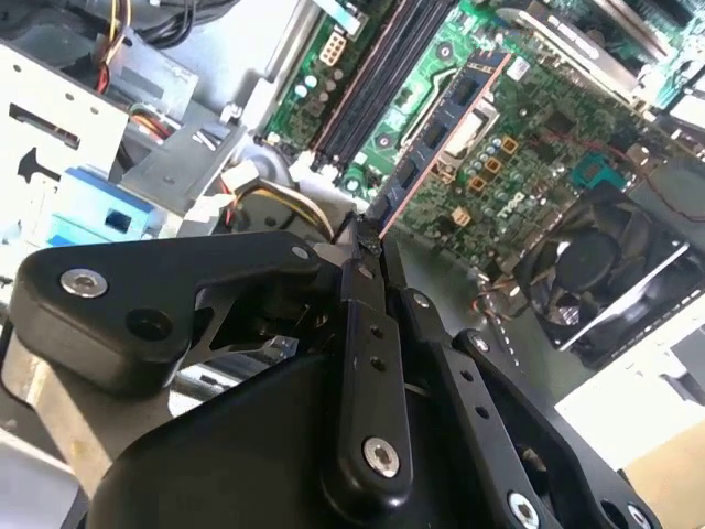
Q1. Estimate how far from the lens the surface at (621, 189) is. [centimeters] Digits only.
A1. 31.0

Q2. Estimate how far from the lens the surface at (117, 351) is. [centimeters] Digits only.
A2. 6.3

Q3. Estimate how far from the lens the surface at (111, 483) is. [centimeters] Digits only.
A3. 5.1

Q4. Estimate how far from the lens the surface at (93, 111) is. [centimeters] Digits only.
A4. 18.4

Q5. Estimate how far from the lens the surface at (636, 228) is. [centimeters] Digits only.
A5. 26.1

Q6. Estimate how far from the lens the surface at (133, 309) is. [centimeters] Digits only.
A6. 6.9

